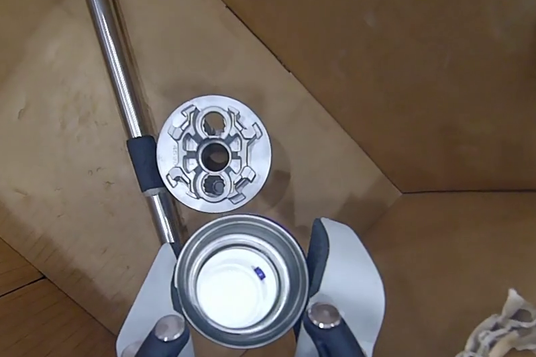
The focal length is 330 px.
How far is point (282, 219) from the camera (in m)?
0.228
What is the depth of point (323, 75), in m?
0.181
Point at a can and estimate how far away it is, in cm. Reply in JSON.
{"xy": [240, 276], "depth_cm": 9.1}
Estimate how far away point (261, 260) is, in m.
0.092
